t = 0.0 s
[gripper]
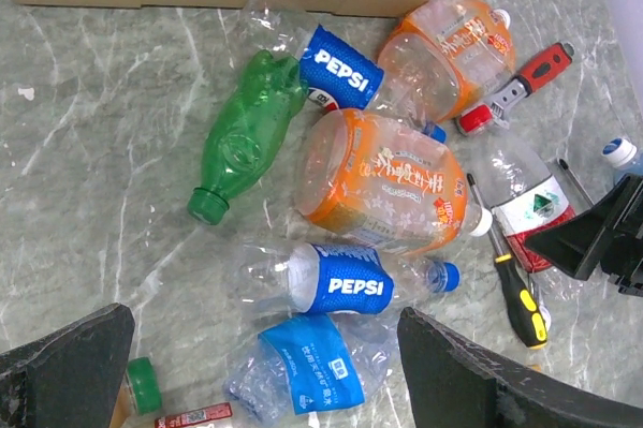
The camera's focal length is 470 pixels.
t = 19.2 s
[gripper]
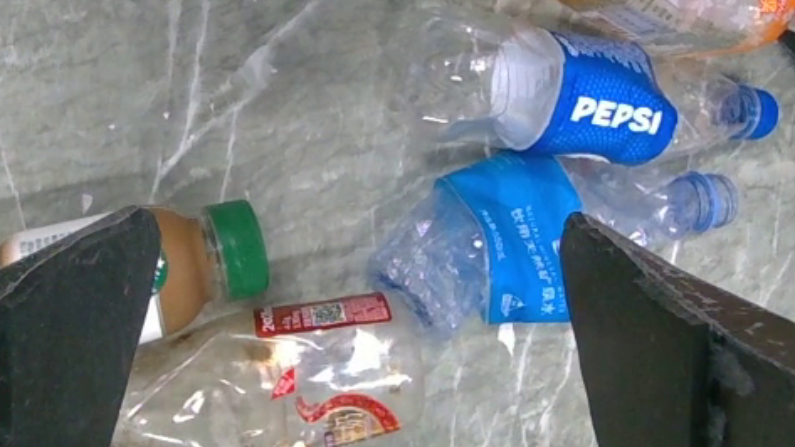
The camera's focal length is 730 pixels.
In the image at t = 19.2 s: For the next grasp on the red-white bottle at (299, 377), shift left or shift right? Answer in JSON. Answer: {"estimate": "left"}
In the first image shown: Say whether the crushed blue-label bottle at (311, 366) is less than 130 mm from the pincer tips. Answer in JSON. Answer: {"estimate": false}
